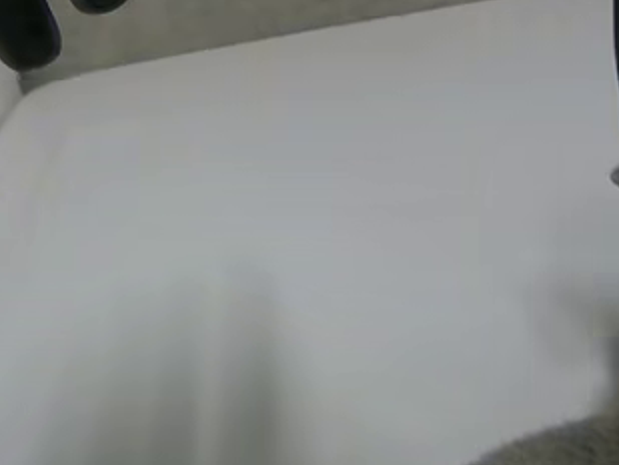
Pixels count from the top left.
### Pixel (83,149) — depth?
57 cm

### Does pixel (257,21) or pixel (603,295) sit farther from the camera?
Pixel (257,21)

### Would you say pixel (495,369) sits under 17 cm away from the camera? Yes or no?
No

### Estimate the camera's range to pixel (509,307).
32 cm

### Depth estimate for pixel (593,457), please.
24 cm

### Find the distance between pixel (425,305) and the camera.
33 cm

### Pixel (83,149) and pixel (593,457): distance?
44 cm

